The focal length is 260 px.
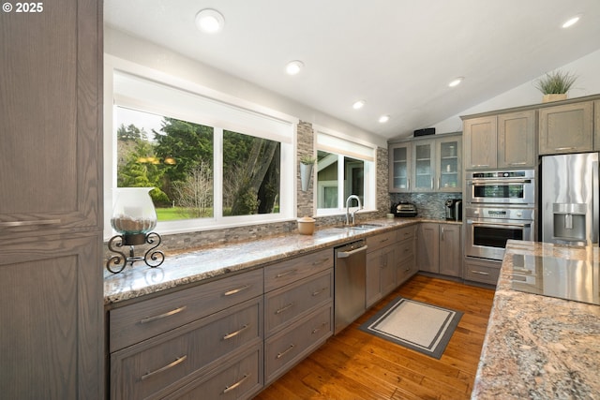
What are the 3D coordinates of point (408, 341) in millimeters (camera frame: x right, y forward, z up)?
(991, 2406, -1295)

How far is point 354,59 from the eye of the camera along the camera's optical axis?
2.48 metres

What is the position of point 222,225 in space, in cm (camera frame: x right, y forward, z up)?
(-67, 228, -22)

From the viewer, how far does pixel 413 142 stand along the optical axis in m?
4.63

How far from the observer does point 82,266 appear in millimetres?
976

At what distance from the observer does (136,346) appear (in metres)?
1.15

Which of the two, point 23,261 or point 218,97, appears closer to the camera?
point 23,261

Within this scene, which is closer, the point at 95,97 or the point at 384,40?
the point at 95,97

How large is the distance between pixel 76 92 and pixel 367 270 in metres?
2.77

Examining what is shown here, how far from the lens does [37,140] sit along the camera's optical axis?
890mm

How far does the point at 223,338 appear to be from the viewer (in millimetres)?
1484

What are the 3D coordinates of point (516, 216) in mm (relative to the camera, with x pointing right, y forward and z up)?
(2836, 3451, -221)

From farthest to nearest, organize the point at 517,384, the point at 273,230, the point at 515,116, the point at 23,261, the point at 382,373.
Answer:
the point at 515,116
the point at 273,230
the point at 382,373
the point at 23,261
the point at 517,384

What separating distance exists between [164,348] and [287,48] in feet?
7.23

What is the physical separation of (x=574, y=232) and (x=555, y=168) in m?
0.78

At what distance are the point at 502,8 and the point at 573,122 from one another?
1.91 metres

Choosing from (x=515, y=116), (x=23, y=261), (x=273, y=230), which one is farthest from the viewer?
(x=515, y=116)

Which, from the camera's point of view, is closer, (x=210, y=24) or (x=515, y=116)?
(x=210, y=24)

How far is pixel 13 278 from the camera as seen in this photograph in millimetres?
850

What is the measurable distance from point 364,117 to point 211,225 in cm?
264

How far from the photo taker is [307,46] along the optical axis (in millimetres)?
2178

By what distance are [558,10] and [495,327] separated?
10.9 ft

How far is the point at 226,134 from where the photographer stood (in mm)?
2375
